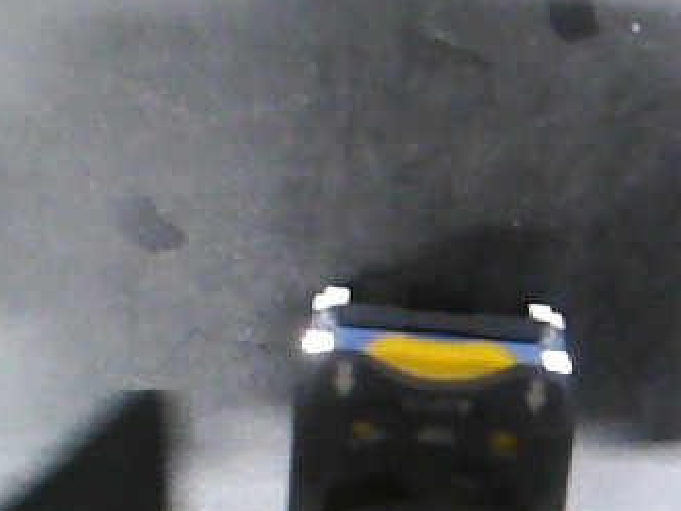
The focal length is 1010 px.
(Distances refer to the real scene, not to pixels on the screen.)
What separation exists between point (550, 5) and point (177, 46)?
0.05 metres

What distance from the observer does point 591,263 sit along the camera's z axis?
5.26 inches

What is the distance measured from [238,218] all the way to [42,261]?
27 millimetres

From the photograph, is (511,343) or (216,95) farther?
(216,95)

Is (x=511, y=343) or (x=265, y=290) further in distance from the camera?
(x=265, y=290)

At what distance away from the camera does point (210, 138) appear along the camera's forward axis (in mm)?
135

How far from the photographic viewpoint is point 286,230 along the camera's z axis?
137 millimetres

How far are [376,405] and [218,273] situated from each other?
39mm

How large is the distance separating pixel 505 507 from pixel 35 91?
0.259 feet

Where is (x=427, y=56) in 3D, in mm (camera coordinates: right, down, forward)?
(11, -26, 130)

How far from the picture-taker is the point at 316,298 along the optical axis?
138 millimetres

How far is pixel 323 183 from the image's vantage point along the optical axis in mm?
135

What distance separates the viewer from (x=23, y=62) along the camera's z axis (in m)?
0.14

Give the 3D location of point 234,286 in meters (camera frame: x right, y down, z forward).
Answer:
(-0.014, 0.004, 0.139)

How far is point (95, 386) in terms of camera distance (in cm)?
14.5

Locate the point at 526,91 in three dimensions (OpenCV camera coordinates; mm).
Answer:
(24, -21, 129)

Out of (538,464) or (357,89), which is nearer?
(538,464)

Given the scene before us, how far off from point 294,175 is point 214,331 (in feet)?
0.08

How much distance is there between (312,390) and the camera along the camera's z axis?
0.11 m

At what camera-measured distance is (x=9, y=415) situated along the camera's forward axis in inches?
5.79
